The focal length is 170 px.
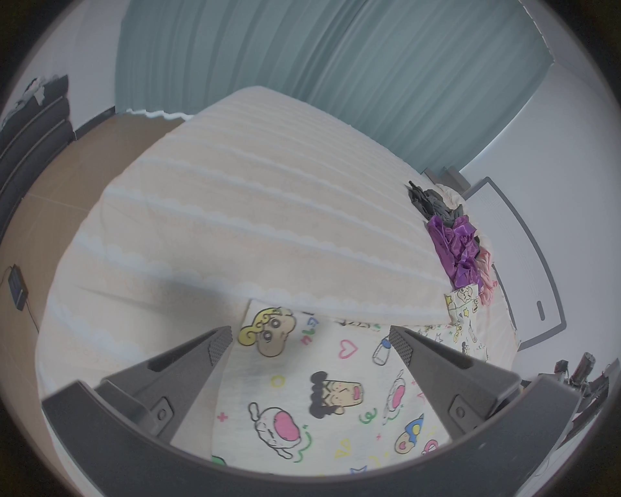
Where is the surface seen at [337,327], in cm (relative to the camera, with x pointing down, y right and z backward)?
(8.5, 2.9, -16.9)

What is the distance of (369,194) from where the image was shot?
38.3cm

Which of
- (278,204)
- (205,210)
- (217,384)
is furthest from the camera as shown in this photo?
(278,204)

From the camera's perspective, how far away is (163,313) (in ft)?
0.35

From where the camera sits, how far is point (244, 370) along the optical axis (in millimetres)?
113

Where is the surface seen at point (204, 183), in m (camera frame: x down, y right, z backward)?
(-0.085, -0.139, -0.193)

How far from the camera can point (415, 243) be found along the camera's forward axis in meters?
0.36

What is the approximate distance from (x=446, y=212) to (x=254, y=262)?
0.64 metres

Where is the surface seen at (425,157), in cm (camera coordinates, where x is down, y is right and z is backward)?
(-86.0, 109.6, -127.9)

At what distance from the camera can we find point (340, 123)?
2.478ft

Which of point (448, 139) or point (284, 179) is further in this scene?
point (448, 139)

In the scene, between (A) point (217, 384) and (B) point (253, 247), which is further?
(B) point (253, 247)

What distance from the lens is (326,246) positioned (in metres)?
0.23

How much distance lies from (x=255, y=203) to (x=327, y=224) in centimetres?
10.9

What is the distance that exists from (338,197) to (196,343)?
0.30 metres

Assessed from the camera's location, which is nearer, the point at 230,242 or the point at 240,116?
the point at 230,242

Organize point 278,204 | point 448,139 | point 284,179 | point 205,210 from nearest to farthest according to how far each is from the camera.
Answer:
point 205,210
point 278,204
point 284,179
point 448,139

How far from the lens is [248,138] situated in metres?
0.30

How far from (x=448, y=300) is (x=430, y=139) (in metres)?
1.55

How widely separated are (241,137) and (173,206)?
22.3 centimetres

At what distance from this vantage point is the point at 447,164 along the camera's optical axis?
4.470ft

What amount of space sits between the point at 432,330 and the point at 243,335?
290 mm

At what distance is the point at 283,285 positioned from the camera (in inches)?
6.69
